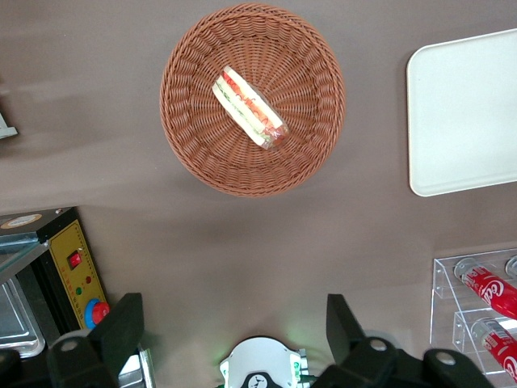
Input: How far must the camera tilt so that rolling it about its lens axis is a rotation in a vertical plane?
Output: 72°.
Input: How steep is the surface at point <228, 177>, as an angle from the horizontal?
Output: 56°.
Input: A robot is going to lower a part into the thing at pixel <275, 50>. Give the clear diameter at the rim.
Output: 27 centimetres.
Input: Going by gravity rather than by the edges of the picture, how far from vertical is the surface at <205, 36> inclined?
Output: 27°.
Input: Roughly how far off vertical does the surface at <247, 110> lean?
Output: 48°.
